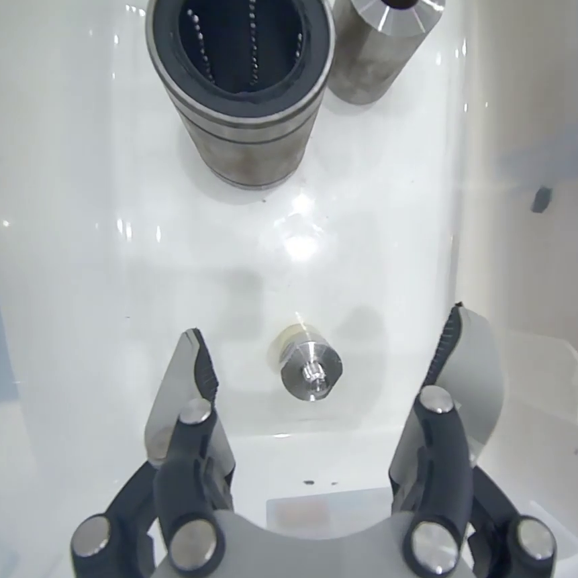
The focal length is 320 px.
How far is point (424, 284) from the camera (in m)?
0.179
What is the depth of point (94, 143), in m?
0.137
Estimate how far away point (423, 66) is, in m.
0.160
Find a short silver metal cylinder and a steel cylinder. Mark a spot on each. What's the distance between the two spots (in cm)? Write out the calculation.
Short silver metal cylinder: at (380, 21), depth ≈ 10.6 cm
Steel cylinder: at (239, 56), depth ≈ 11.3 cm
Gap in the image plane ≈ 5.1 cm
Depth gap = 11.3 - 10.6 = 0.7 cm
Distance = √(gap in the image plane² + depth gap²) = √(5.1² + 0.7²) = 5.1 cm
